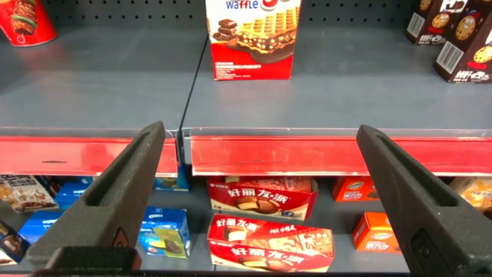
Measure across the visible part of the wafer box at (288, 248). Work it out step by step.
Real span ≈ 24.5 cm
Edge pixels: (208, 238), (333, 255)
Span in pixels = √((333 − 208)² + (255 − 238)²) = 126 px
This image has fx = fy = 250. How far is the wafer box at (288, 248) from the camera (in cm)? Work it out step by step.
Depth = focal length × real span / span in pixels = 250 × 24.5 / 126 = 48.6 cm
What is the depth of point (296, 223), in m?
0.626
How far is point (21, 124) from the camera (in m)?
0.262
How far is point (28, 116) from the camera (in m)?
0.273
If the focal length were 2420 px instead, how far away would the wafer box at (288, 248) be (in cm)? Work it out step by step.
Depth = focal length × real span / span in pixels = 2420 × 24.5 / 126 = 470.6 cm
